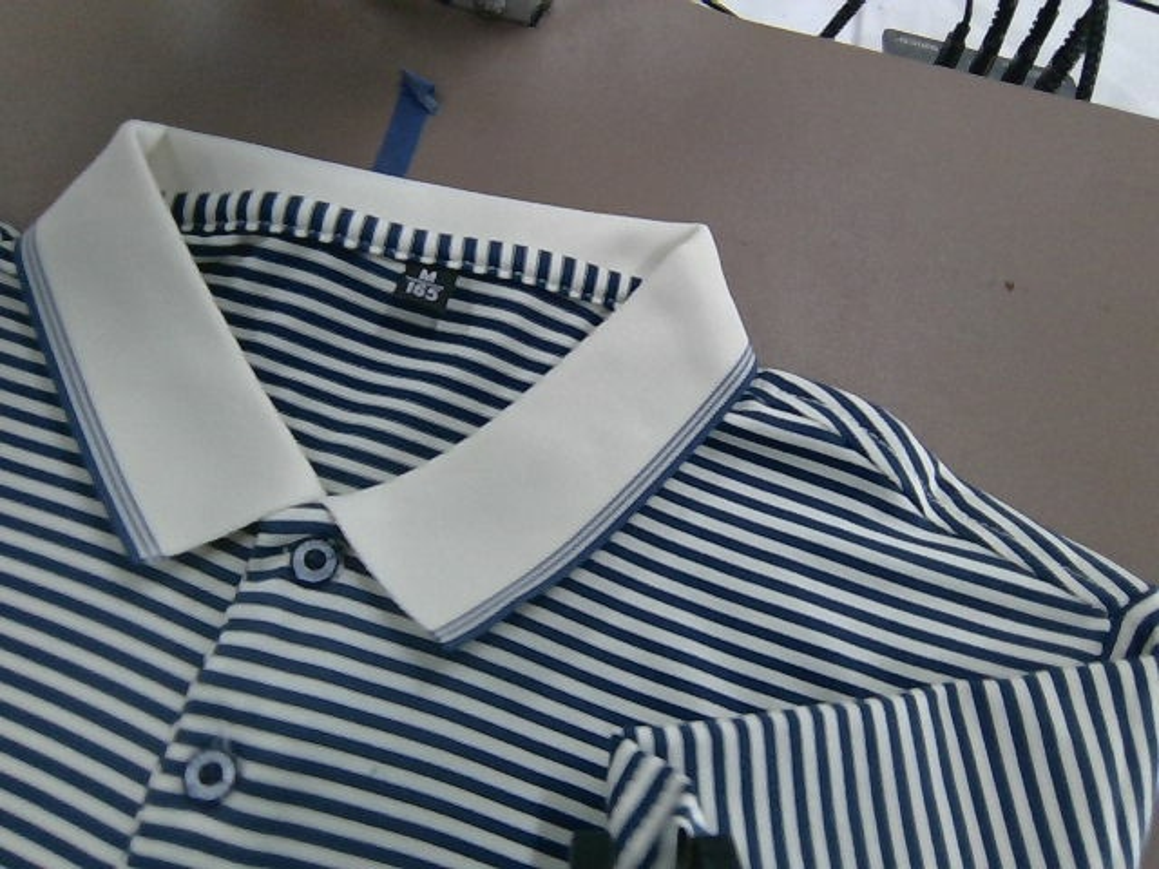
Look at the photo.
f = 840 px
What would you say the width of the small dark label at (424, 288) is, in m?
0.013 metres
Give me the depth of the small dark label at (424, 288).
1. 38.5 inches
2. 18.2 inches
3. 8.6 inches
3. 8.6 inches
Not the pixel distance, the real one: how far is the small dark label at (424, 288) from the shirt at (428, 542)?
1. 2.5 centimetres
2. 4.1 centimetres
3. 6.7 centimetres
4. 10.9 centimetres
3. 6.7 centimetres
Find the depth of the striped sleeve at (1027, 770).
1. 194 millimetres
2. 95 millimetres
1. 194 millimetres
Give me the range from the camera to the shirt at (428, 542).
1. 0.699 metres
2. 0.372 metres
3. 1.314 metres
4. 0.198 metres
4. 0.198 metres
